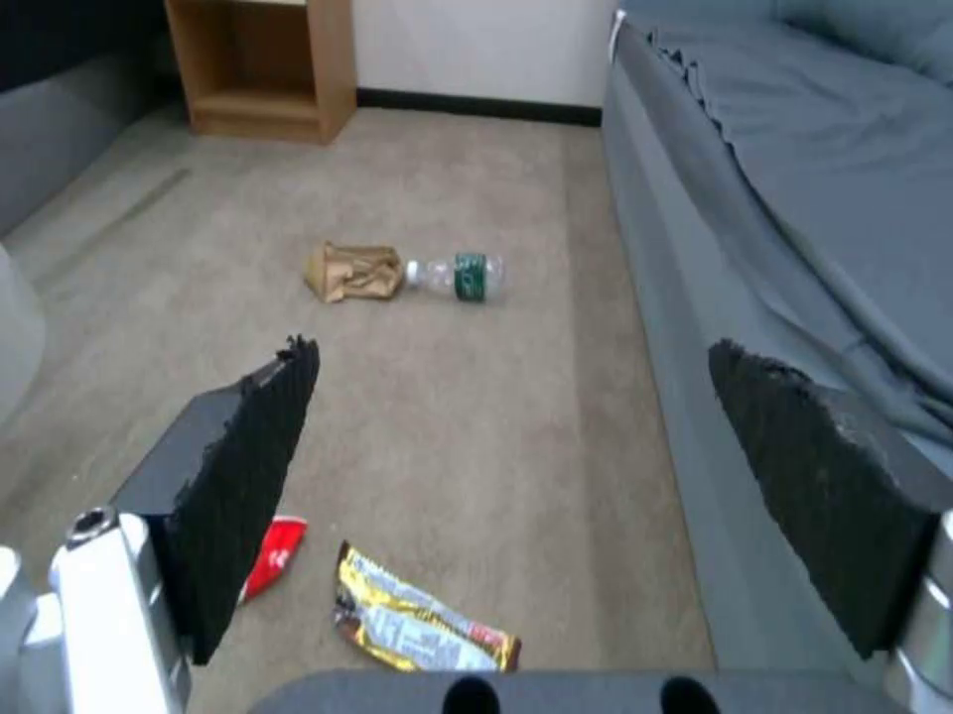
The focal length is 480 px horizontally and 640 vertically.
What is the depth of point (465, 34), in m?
1.522
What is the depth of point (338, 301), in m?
0.874
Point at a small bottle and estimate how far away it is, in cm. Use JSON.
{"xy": [472, 276], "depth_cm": 86.7}
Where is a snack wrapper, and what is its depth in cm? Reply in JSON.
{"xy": [398, 623], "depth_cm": 48.2}
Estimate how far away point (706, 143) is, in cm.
57.7
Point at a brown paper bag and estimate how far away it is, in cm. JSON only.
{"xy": [339, 271], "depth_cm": 87.6}
